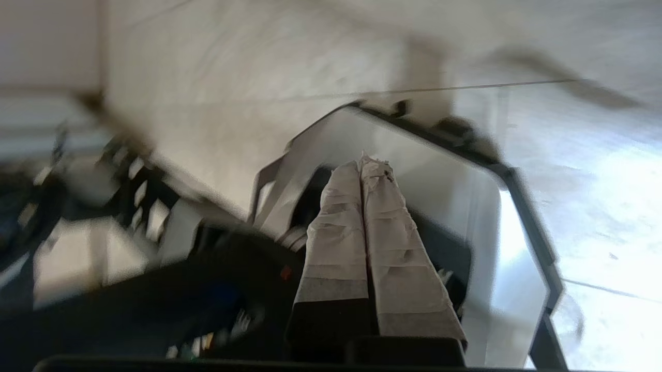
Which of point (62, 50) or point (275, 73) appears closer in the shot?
point (275, 73)

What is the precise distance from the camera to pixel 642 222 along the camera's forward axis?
48.1cm

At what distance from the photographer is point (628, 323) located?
0.513m

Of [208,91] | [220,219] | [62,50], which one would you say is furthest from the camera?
[62,50]

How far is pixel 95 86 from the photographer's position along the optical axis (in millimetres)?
1492

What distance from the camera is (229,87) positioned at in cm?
100.4

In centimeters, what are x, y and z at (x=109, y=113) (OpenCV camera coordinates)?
(-100.7, -33.1, 149.7)

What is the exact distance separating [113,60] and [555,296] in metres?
1.772

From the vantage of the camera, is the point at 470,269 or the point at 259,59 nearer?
the point at 470,269

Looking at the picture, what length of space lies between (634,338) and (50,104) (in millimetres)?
1932

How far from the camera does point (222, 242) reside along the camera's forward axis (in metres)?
0.366

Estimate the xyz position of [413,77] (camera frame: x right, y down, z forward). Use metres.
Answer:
(0.159, -0.216, 0.653)

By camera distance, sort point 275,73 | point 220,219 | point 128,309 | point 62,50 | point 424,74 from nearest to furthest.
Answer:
point 128,309
point 220,219
point 424,74
point 275,73
point 62,50

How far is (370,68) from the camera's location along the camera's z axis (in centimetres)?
70.8

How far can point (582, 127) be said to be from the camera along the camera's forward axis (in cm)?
50.4

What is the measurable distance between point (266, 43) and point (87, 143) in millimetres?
893

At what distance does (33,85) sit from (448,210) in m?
1.668

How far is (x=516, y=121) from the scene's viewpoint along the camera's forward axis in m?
0.556

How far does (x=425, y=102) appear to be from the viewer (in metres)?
0.647

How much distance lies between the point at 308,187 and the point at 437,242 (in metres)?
0.228

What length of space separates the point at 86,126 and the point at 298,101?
1.042m

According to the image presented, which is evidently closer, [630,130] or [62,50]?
[630,130]

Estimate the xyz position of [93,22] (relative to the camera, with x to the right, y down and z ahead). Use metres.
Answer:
(-0.999, -0.689, 1.383)
